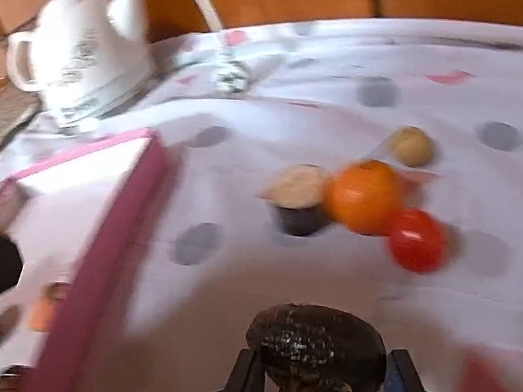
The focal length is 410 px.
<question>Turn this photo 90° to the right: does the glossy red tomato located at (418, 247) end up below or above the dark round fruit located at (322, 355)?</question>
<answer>Below.</answer>
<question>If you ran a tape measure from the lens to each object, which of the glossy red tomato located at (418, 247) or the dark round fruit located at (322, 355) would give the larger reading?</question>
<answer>The glossy red tomato.</answer>
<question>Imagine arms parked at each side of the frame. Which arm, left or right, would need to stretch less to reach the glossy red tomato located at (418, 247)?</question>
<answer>Right.</answer>
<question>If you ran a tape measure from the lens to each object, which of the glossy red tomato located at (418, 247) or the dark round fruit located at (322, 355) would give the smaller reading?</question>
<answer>The dark round fruit.</answer>
